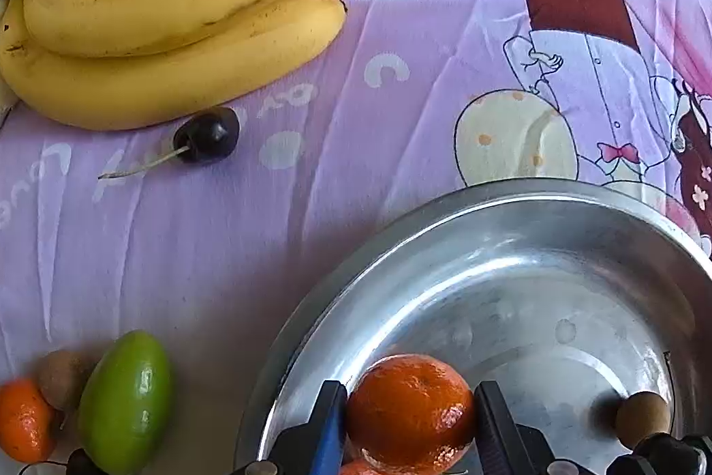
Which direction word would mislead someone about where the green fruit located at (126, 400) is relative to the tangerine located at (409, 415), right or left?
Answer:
right
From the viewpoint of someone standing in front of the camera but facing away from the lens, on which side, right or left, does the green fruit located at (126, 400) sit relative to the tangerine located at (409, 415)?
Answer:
left
